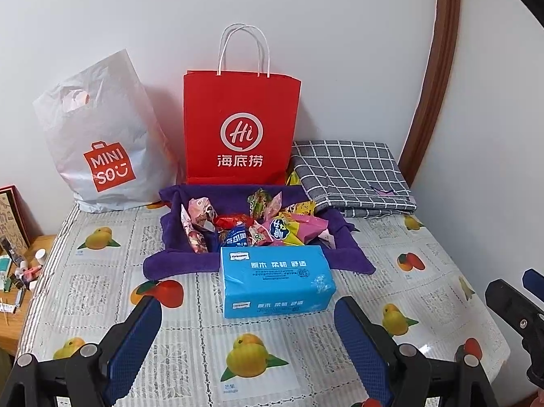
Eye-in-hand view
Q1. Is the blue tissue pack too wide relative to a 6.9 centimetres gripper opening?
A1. yes

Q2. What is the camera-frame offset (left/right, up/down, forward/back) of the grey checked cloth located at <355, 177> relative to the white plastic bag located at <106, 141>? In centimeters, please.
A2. 53.3 centimetres to the right; 2.6 centimetres down; 20.9 centimetres forward

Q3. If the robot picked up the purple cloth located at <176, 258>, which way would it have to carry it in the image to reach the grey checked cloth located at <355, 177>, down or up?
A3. up

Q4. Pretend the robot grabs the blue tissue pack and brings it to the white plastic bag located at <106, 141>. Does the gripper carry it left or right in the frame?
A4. left

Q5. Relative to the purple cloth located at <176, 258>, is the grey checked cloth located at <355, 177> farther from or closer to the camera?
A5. farther

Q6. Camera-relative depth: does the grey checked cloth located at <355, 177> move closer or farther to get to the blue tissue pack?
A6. closer

